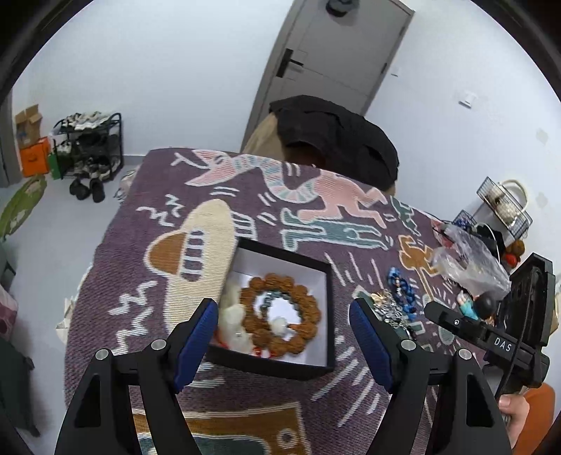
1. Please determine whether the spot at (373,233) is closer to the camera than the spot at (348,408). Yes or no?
no
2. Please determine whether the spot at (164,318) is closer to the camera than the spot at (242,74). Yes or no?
yes
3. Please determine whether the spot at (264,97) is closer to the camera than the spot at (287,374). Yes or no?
no
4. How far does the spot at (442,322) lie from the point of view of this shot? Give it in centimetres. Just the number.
15.1
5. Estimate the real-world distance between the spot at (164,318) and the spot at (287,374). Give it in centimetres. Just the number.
13.0
